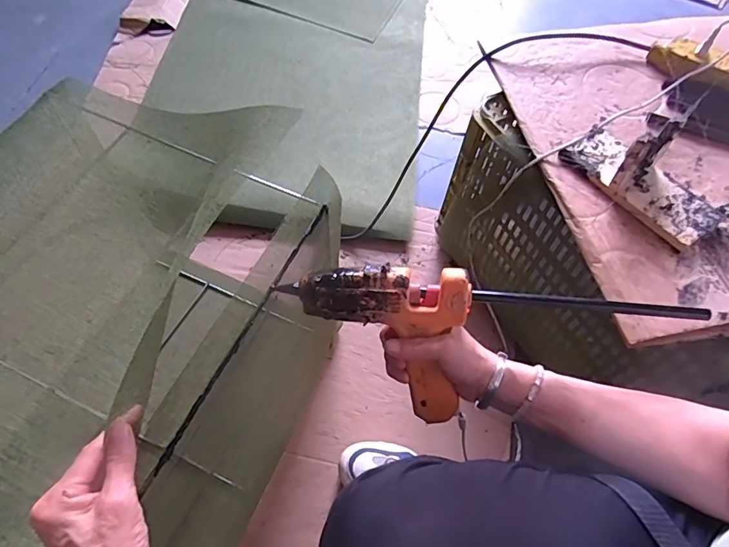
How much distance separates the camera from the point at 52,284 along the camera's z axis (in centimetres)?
45.6

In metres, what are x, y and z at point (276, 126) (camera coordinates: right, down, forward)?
(-0.074, -0.123, 0.392)

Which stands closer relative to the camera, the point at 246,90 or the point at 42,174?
the point at 42,174

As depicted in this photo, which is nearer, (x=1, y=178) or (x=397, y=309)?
(x=397, y=309)

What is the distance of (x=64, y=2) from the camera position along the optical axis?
1.345 m

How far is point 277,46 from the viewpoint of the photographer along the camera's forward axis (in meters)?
1.227

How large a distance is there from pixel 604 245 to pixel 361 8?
107.5 centimetres

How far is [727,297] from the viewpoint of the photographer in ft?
1.755

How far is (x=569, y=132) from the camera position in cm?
67.2

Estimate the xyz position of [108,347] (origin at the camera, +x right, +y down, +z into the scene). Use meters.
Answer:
(-0.232, 0.067, 0.425)

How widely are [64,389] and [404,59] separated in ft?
3.696

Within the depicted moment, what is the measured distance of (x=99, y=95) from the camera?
0.581 meters

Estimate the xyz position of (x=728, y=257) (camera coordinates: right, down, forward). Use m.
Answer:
(0.441, -0.020, 0.568)

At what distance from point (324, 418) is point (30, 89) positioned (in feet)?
3.539

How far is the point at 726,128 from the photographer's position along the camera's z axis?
0.666 meters

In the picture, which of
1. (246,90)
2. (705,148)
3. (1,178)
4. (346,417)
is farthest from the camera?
(246,90)

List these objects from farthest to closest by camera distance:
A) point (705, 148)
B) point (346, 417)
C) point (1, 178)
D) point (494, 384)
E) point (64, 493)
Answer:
point (346, 417) > point (705, 148) > point (1, 178) > point (494, 384) > point (64, 493)

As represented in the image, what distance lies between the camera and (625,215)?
23.11 inches

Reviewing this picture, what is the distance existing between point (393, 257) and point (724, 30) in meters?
0.629

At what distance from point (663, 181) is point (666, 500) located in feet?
1.319

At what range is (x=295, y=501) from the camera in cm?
72.7

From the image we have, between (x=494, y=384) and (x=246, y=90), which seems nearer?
(x=494, y=384)

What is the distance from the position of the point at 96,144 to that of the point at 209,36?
0.814 metres
